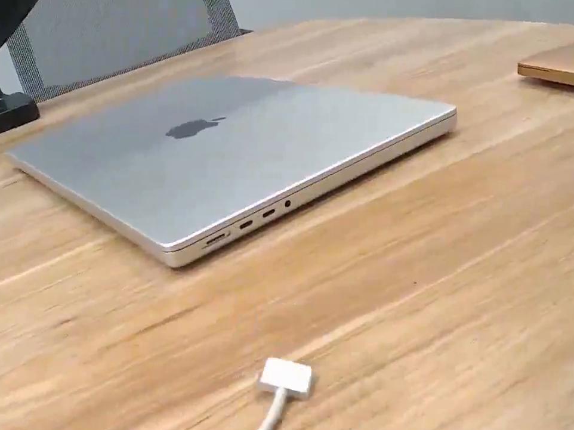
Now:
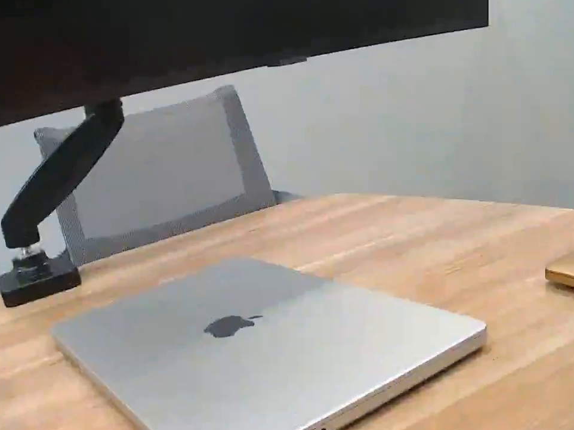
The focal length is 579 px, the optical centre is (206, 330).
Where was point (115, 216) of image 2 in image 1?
[75, 64]
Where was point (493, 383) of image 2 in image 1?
[461, 161]
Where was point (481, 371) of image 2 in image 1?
[449, 151]
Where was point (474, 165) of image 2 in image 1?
[452, 14]
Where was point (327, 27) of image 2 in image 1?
out of view
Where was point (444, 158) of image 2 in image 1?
[422, 6]
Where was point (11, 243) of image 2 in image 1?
out of view
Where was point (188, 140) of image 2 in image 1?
out of view
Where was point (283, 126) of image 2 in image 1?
out of view
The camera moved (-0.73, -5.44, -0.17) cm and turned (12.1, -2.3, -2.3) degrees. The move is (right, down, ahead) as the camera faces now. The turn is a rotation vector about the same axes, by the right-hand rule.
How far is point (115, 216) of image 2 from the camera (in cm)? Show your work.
Match in image 1: (75, 64)
Lens distortion: too large to triangulate
Estimated depth ≈ 121.8 cm
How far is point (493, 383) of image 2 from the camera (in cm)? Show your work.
Match in image 1: (461, 161)
Lens distortion: too large to triangulate
Estimated depth ≈ 33.8 cm
